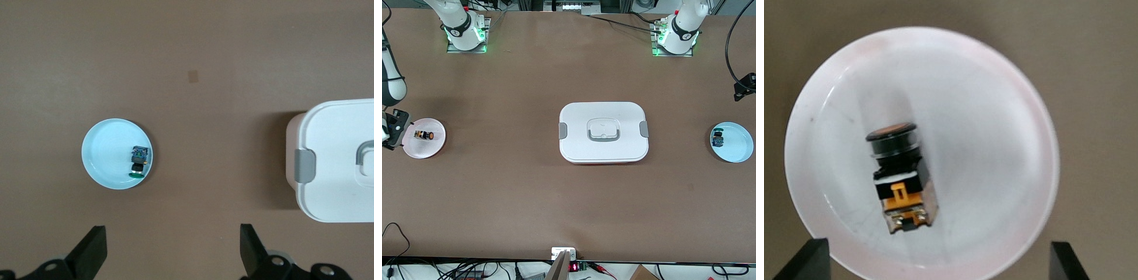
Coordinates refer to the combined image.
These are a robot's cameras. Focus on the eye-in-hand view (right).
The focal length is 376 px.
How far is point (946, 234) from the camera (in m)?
0.274
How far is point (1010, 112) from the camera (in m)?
0.255
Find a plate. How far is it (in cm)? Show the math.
Pixel: (985, 122)
Edge pixels: (824, 62), (1019, 257)
Span in pixels = √((1019 - 824)² + (257 - 62)²) = 276 px
Real span ≈ 18.6 cm
Distance from the camera = focal length × real span / span in pixels = 376 × 18.6 / 276 = 25.3 cm
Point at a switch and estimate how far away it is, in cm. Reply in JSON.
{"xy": [903, 180], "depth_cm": 23.1}
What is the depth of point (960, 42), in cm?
24.2
